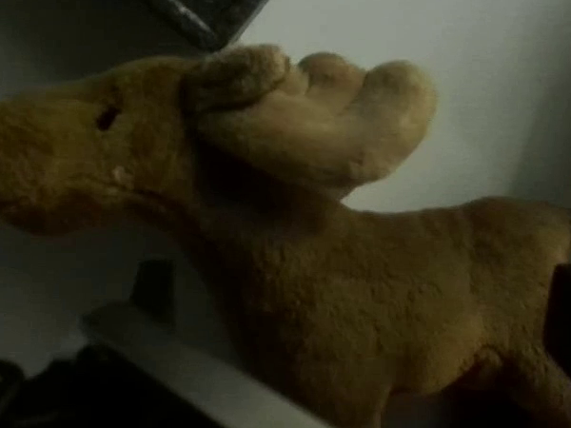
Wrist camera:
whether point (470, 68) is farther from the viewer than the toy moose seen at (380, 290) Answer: yes
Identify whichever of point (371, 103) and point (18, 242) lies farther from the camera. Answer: point (18, 242)
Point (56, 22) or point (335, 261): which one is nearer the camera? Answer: point (335, 261)
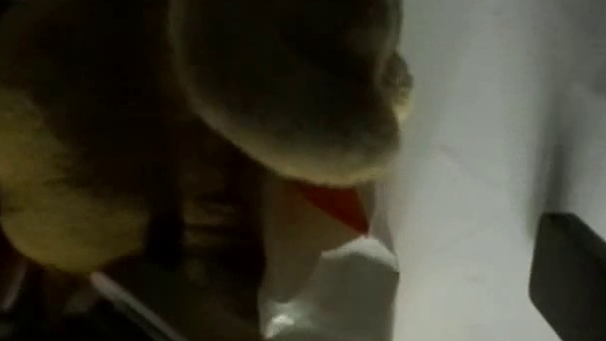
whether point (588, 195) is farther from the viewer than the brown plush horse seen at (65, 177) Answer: yes
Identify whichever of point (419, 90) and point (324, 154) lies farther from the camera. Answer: point (419, 90)
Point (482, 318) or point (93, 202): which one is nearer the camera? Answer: point (93, 202)
